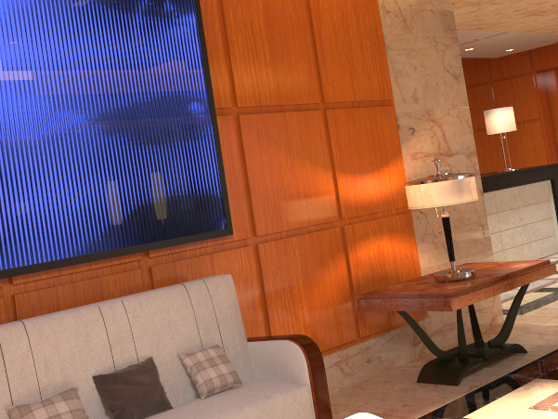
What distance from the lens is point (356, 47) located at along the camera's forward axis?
5.86 metres

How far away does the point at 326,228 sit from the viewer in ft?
18.1

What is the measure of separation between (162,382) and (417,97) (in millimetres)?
3315

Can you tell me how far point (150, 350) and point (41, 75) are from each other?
1.47 m

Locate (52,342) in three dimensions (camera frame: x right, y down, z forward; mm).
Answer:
(-1026, 598, 3758)

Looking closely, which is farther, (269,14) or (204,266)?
(269,14)

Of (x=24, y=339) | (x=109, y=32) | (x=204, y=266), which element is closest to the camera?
(x=24, y=339)

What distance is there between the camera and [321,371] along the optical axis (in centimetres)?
427

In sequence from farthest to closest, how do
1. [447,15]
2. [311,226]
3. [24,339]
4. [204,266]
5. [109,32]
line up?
[447,15]
[311,226]
[204,266]
[109,32]
[24,339]

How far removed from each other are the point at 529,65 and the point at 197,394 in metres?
11.3

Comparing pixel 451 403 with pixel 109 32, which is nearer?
pixel 109 32

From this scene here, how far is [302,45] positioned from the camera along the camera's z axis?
548 centimetres

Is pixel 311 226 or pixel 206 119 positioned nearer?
pixel 206 119

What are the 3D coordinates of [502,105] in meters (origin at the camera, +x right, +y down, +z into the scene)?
(3.90, -1.82, 14.36)

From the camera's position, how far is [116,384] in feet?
12.7

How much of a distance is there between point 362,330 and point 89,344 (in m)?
2.29

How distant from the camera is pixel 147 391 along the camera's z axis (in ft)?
12.8

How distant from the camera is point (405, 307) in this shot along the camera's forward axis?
5.12 meters

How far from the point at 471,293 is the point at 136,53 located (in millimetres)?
2431

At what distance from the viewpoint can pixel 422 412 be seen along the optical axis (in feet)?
15.6

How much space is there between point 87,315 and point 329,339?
6.42 feet

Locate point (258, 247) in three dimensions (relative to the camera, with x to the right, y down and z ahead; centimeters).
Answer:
(-13, 23, 505)

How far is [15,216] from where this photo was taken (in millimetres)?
3915
